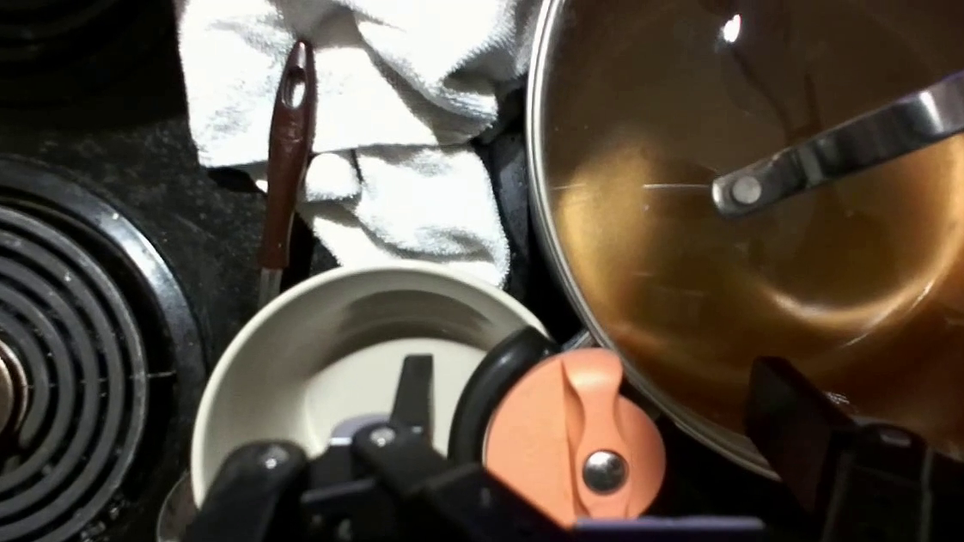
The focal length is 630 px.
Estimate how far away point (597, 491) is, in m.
0.17
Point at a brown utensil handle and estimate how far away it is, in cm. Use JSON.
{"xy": [291, 155], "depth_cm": 27.5}
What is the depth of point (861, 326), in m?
0.29
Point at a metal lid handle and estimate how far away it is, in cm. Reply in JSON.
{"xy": [875, 137], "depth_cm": 16.7}
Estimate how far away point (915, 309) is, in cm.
28.2
